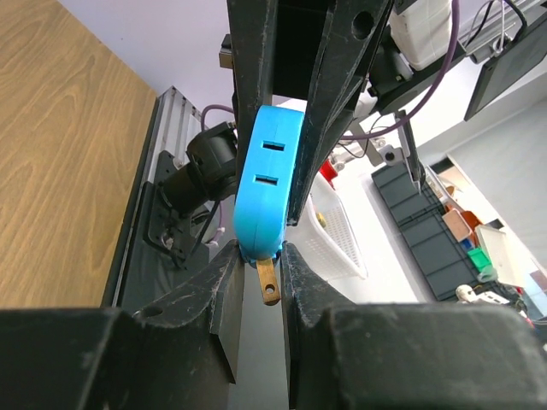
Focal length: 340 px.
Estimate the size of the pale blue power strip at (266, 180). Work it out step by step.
Real span ~ 5.5 cm
Edge pixels: (253, 262), (278, 107)
Apparent span = sqrt((278 - 253)**2 + (262 - 107)**2) = 157 px
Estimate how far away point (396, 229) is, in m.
2.408
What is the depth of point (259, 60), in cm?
12.2
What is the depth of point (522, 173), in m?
2.350
